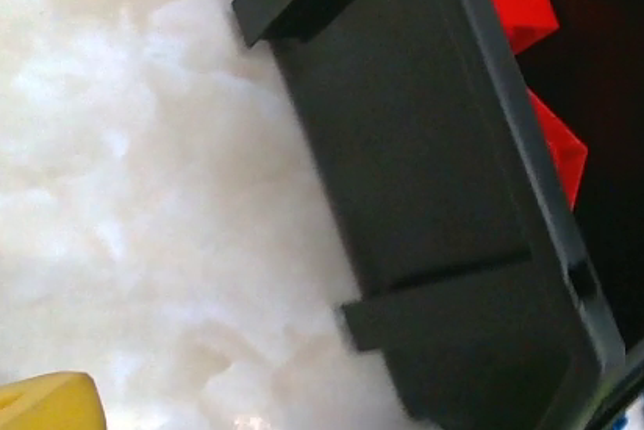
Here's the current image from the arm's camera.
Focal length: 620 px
The black bin at pixel (522, 313) should sit in the middle of the final image. Adding canvas is not allowed, only trimming: which side, left or right?
Left
Splitting the photo down the middle, which half would be safe to throw away if the part of the black bin at pixel (522, 313) is needed, left or right?
Left
